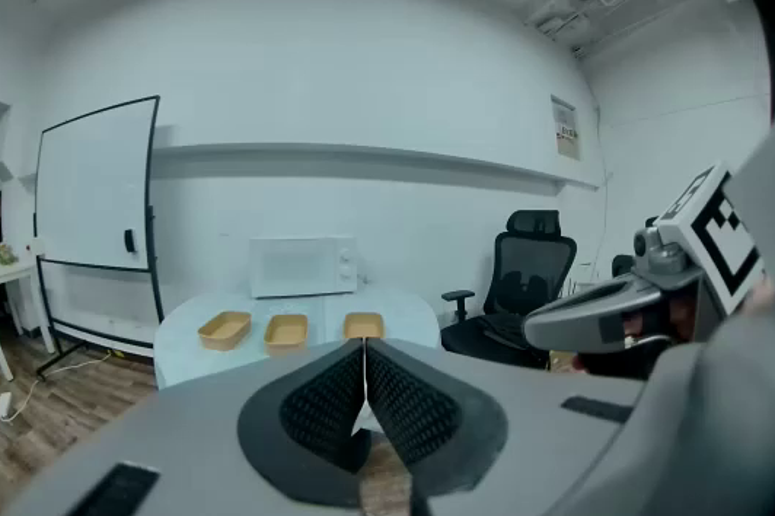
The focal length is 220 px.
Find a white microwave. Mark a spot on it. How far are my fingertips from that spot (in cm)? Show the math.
Where the fingertips would meet: pixel (375, 330), depth: about 11.0 cm
White microwave: pixel (284, 266), depth: about 86.9 cm
Ahead = object depth - fingertip depth = 86.9 - 11.0 = 75.9 cm
Right of the fingertips: about -31.7 cm
Down from the fingertips: about 9.6 cm
Distance = sqrt(ahead^2 + right^2 + down^2) = sqrt(75.9^2 + (-31.7)^2 + 9.6^2) = 82.8 cm
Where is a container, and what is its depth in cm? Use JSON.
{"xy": [229, 327], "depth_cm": 60.4}
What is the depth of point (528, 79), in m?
1.342
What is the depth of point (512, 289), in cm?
118.4
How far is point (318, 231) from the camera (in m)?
1.278
